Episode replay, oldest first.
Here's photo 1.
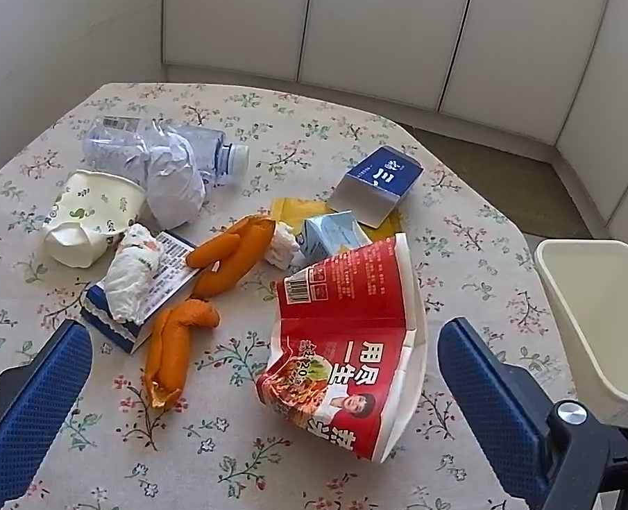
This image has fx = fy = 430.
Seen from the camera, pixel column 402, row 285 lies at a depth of 271 mm.
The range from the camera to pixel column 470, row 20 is 940 mm.
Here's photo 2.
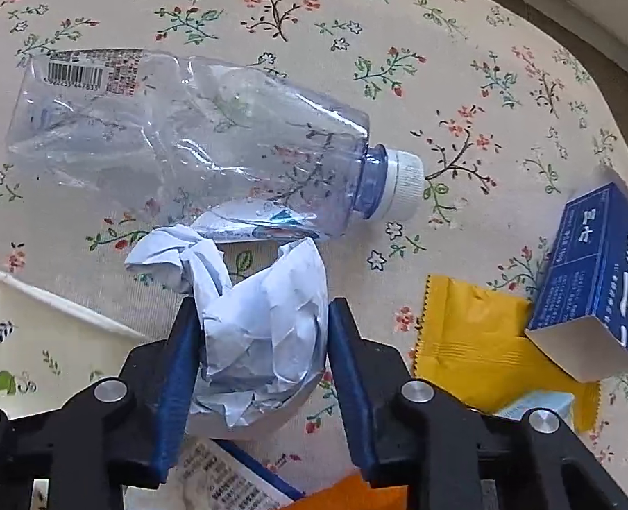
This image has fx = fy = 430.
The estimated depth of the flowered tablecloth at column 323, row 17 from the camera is 231 mm.
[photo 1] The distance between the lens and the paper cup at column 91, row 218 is 337 mm.
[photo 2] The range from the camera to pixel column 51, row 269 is 168 mm.
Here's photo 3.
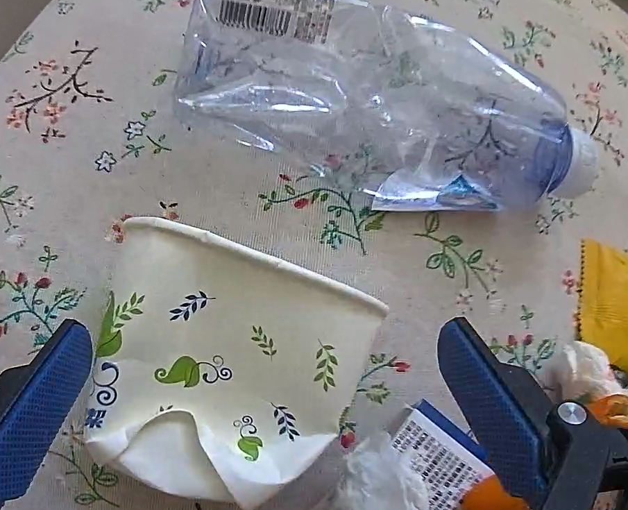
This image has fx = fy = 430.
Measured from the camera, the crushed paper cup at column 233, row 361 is 123 mm away.
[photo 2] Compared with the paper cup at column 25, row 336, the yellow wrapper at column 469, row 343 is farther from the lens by 73 mm.
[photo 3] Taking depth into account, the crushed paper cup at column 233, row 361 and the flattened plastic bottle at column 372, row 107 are 106 mm apart.
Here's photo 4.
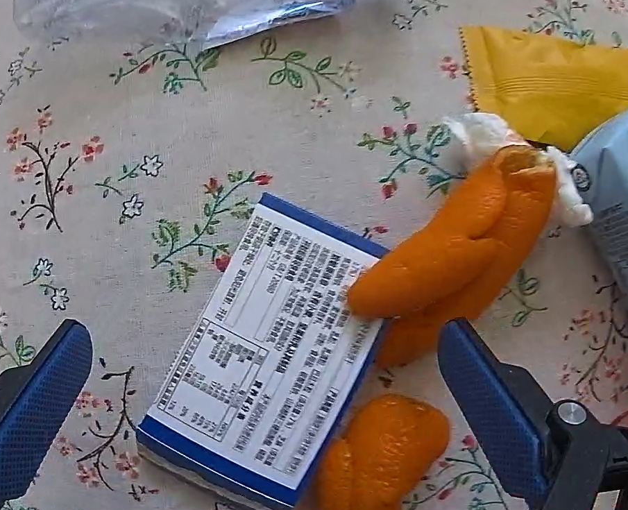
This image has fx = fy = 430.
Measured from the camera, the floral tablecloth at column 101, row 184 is 157 mm away.
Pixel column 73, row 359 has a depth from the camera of 94 mm.
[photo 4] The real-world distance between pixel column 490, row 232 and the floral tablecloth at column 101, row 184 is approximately 145 mm.
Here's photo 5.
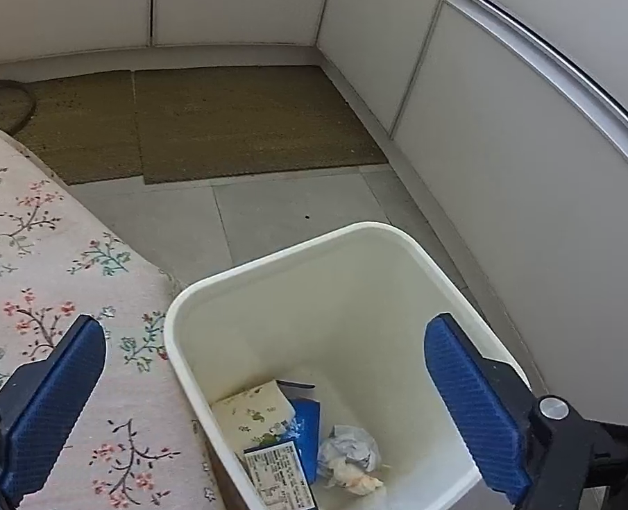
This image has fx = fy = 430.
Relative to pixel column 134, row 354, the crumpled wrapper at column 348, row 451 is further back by 185 mm.
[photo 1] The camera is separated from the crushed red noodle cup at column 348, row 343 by 275 mm.
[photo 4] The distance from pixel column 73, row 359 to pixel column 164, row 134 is 102 mm.
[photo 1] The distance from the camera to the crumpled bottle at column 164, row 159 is 347 mm.
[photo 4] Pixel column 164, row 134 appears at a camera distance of 162 mm.
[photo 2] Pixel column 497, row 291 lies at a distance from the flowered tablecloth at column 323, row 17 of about 187 mm.
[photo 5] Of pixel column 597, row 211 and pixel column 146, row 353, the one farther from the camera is pixel column 597, row 211.
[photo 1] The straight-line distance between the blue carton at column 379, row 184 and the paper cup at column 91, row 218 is 264 mm.
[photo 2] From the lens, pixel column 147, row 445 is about 67 mm away.
